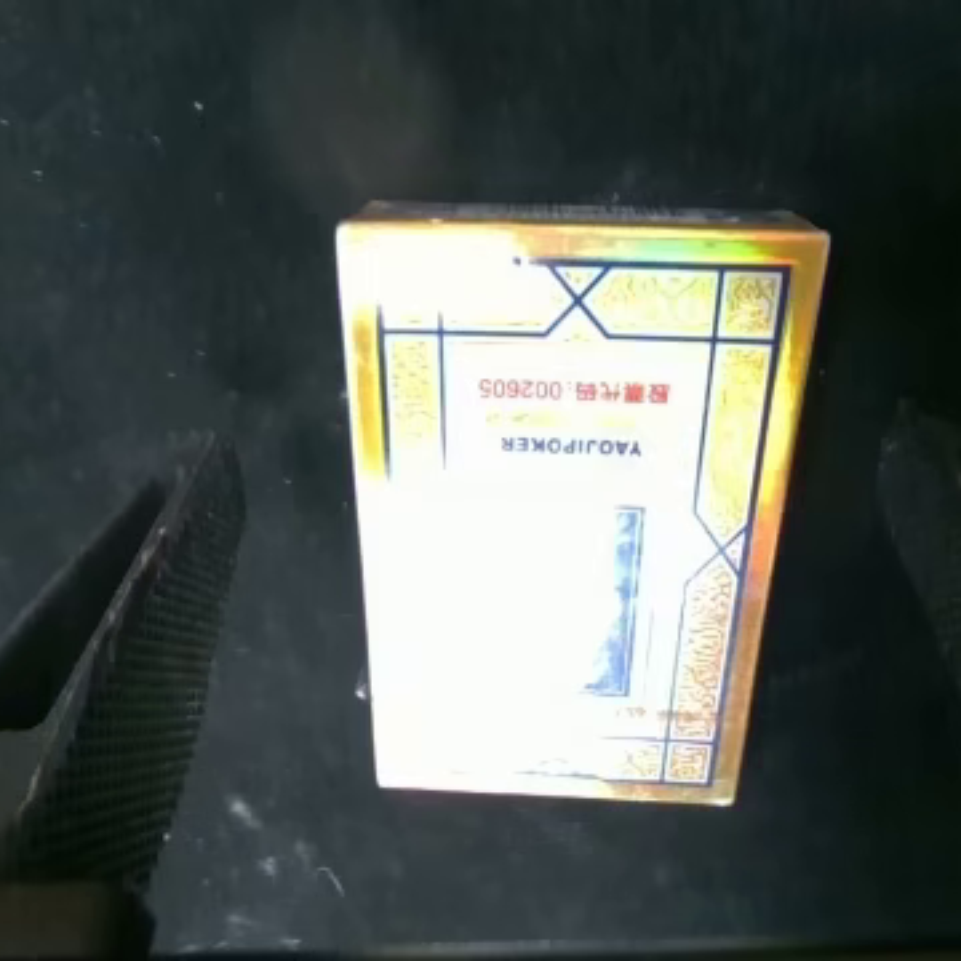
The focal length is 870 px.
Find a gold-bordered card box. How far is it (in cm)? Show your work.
Position in the image: (572, 495)
Edge pixels: (356, 493), (780, 511)
Apparent span = √((780 - 356)² + (511 - 493)²) = 424 px
Physical span ≈ 5.9 cm
Distance = focal length × physical span / apparent span = 870 × 5.9 / 424 = 12.1 cm
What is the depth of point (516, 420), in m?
0.12
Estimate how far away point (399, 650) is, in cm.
13.4
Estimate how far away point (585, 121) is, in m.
0.12
